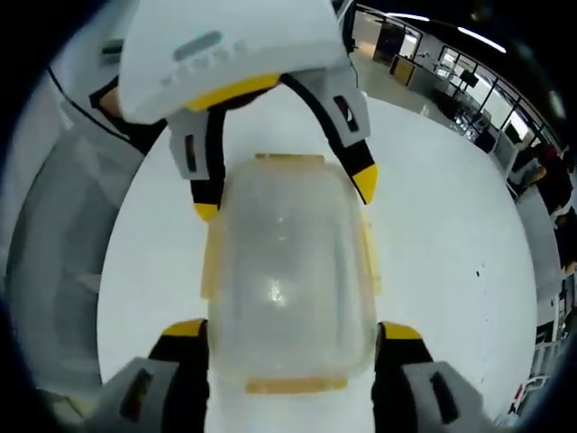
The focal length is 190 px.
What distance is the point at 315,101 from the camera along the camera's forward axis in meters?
0.088

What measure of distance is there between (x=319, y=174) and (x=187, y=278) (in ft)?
0.603

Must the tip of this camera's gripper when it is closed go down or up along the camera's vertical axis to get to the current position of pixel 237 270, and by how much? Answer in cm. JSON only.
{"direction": "up", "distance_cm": 2.0}

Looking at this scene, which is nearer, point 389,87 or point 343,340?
point 343,340

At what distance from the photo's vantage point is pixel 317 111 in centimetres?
9.7

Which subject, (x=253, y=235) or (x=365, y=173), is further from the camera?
(x=253, y=235)

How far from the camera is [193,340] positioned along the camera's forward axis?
2.87 inches

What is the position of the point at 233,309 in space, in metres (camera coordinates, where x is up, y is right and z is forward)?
(-0.067, -0.048, 0.146)

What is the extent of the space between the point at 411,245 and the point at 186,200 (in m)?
0.300

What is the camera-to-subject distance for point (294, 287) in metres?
0.159

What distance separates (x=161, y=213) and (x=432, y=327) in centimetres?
37.9

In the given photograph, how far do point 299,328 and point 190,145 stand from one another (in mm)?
164

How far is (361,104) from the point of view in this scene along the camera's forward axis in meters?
0.087

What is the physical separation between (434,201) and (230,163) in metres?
0.332

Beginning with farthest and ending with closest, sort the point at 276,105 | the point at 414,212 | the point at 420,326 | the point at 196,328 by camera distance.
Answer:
the point at 276,105 → the point at 414,212 → the point at 420,326 → the point at 196,328

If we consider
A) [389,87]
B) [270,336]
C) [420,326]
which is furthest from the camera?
[389,87]

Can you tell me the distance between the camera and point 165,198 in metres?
0.219

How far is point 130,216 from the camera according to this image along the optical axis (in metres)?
0.203

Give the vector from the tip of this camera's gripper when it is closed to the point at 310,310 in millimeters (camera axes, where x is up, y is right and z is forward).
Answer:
(-13, 6, 23)

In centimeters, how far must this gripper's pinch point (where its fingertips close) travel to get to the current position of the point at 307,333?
3.3

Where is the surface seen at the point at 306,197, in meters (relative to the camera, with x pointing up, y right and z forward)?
(0.034, 0.018, 0.193)

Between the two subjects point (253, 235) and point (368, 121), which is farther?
point (253, 235)

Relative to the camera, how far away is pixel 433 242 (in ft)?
0.710

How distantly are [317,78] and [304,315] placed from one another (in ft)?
0.552

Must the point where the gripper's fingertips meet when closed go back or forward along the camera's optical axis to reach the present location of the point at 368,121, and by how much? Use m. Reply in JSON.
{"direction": "back", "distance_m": 0.031}

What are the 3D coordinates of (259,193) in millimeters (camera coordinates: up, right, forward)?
(38, -31, 191)

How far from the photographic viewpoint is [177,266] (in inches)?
7.14
